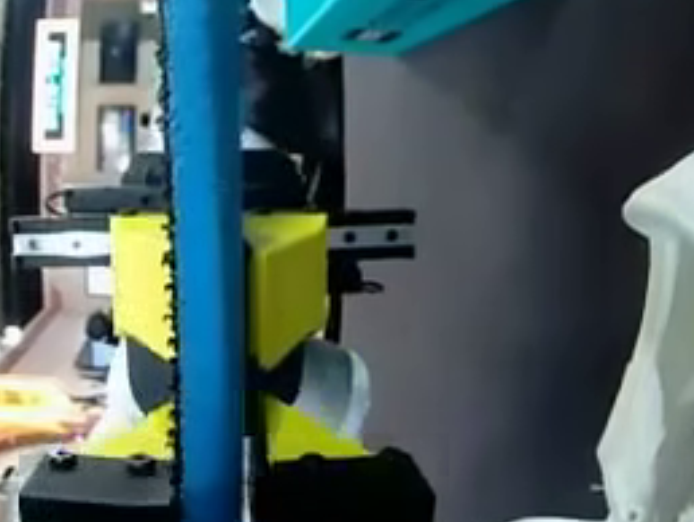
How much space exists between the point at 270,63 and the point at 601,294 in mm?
1604

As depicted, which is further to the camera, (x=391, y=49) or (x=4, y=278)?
(x=4, y=278)

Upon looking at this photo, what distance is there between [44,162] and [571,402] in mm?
7279

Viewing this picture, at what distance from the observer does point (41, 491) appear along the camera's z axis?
0.231 ft

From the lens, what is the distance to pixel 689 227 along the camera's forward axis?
166 millimetres

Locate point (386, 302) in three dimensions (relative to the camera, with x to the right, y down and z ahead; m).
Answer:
(0.053, 0.056, 0.764)

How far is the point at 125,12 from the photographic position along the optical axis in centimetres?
590.9

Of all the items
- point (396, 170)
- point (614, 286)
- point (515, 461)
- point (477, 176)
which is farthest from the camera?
point (396, 170)

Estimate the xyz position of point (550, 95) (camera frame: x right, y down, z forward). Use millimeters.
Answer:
(157, -118, 396)

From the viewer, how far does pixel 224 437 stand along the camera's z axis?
0.073 m

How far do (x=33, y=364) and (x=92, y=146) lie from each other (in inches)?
109.01

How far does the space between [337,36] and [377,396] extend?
486 mm

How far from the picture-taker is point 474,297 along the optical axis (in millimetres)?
531

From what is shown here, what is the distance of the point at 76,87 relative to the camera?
6.071 m

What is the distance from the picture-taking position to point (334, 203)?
1774mm

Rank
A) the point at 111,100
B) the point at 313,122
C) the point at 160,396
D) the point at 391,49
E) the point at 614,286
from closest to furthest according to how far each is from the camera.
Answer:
1. the point at 160,396
2. the point at 614,286
3. the point at 391,49
4. the point at 313,122
5. the point at 111,100

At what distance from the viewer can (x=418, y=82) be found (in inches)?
24.58

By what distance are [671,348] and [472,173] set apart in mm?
335

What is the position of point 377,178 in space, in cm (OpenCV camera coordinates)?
(4.4, -11.1, 77.2)

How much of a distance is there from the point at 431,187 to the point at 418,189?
1.37 inches

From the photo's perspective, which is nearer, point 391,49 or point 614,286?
point 614,286

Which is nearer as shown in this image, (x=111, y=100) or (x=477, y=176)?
(x=477, y=176)

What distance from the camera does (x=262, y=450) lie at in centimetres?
9.8
